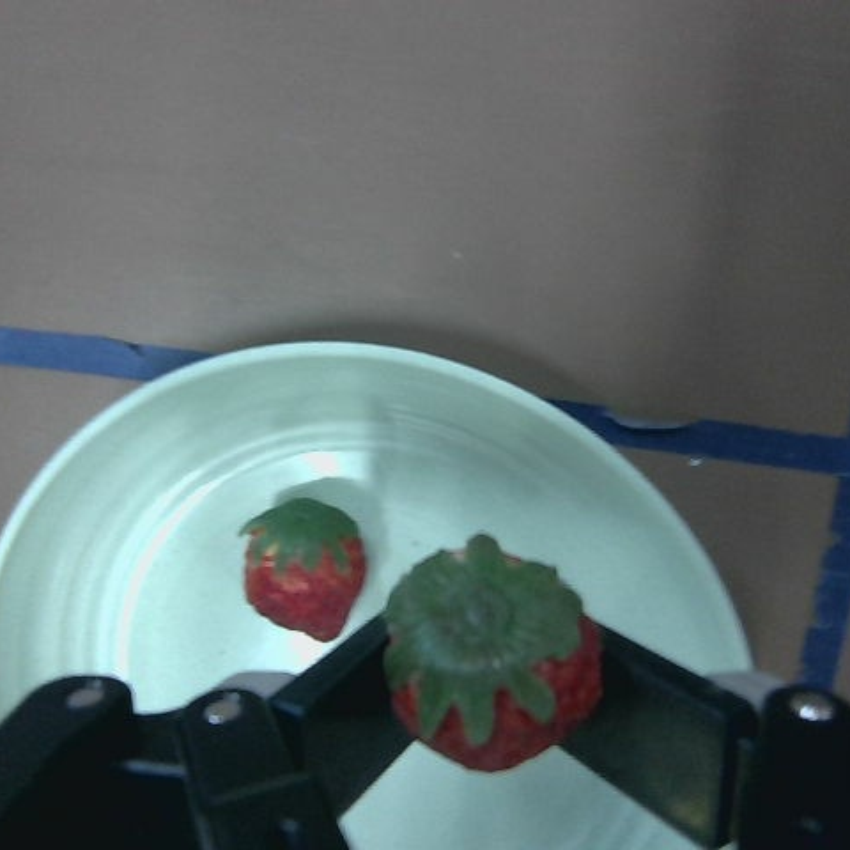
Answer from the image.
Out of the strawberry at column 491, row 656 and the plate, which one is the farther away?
The plate
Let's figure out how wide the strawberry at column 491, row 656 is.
~3.2 centimetres
